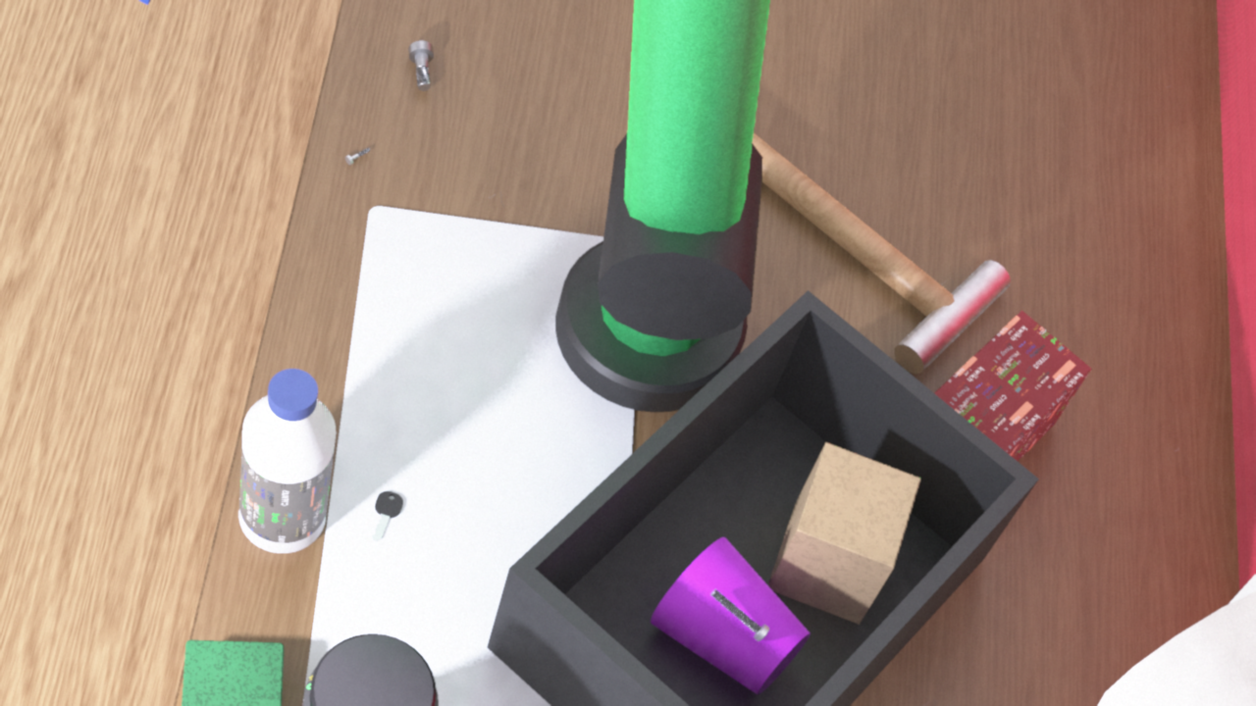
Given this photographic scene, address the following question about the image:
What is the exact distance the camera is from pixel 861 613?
1.52 m

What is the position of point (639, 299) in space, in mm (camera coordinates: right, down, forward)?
(7, -35, 1493)

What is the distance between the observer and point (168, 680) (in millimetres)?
2280

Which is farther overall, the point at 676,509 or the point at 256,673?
the point at 676,509

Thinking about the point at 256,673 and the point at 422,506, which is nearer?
the point at 256,673

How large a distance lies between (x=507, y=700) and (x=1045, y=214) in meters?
0.60

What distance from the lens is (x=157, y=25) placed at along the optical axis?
106.55 inches

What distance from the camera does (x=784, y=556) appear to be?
1.49m

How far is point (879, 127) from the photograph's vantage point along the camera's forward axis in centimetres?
177.0

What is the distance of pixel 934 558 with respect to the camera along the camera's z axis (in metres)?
1.57

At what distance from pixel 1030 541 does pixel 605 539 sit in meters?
0.32

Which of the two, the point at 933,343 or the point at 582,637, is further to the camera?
the point at 933,343

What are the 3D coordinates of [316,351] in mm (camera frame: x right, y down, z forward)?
(-219, -1, 1579)

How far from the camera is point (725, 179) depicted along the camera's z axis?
1415 mm

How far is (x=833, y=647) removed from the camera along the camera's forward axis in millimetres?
1521

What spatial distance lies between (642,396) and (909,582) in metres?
0.23

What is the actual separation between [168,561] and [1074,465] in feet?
3.55

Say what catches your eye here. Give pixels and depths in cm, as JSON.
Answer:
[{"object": "box", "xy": [844, 533], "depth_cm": 146.4}, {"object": "cup", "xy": [723, 629], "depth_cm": 144.6}]
